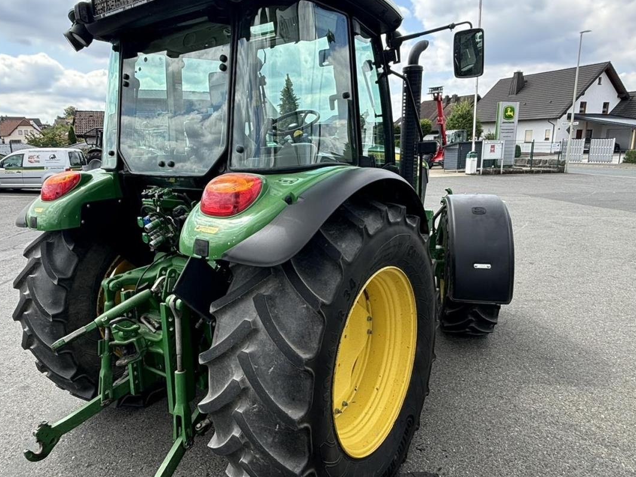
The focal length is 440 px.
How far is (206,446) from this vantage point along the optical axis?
2.31 m

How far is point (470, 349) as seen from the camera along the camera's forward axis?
3.49m

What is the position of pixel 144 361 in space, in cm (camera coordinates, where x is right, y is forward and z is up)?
(-85, 213, -60)

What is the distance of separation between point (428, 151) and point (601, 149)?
36155 mm

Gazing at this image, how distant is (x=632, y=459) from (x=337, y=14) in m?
2.66

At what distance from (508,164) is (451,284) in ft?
69.4

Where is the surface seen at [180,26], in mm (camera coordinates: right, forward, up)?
(-664, 2121, 1023)

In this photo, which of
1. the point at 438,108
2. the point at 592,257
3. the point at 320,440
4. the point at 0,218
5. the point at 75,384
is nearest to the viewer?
the point at 320,440

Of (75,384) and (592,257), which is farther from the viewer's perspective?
(592,257)

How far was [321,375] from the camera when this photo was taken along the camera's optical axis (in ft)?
5.03

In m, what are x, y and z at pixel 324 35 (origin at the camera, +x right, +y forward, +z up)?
(0.03, 2.09, 0.95)

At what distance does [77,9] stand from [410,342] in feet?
7.46

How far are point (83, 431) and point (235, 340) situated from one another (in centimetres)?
159

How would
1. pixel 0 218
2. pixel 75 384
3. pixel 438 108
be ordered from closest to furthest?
pixel 75 384 → pixel 438 108 → pixel 0 218

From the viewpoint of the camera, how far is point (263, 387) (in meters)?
1.46

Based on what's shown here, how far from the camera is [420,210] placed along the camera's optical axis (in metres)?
2.30

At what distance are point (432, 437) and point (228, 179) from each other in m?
1.80

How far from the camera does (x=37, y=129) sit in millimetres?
68803

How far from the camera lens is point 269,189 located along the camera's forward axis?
5.49ft

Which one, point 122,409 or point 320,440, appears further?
point 122,409

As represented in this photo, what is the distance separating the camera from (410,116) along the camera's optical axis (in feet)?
10.5

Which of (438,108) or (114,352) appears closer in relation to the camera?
(114,352)

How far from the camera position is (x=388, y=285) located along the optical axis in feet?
7.04
